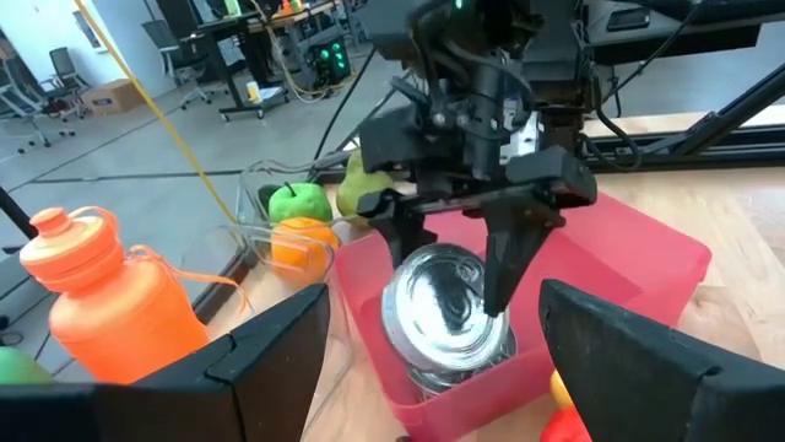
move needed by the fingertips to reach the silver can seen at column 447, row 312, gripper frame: Right by 2 cm, then down by 9 cm, then forward by 13 cm
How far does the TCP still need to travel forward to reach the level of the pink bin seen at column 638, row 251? 21 cm
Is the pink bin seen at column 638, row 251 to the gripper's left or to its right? Right
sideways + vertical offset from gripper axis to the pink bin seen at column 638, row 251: Right by 20 cm, then down by 8 cm
